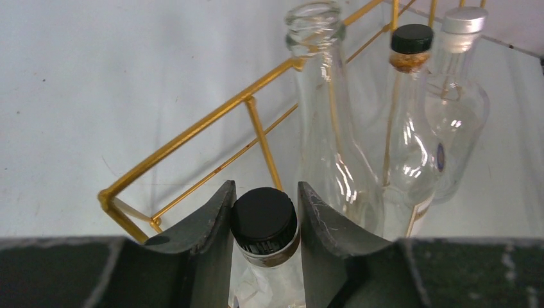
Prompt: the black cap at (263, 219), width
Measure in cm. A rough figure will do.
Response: 3 cm

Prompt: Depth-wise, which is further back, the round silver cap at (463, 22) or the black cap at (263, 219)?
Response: The round silver cap

